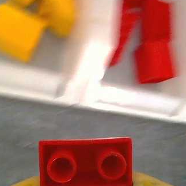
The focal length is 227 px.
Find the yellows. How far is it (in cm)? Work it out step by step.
Position in the image: (14, 36)
Edges: (1, 52), (23, 9)
Span in the image = sqrt((23 - 1)^2 + (52 - 9)^2) = 48 px
Real span: about 4.3 cm
Distance from the camera = focal length * real span / span in the image = 227 * 4.3 / 48 = 20.3 cm
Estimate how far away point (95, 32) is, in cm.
16.3
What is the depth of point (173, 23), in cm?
26.1
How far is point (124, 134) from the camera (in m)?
0.248
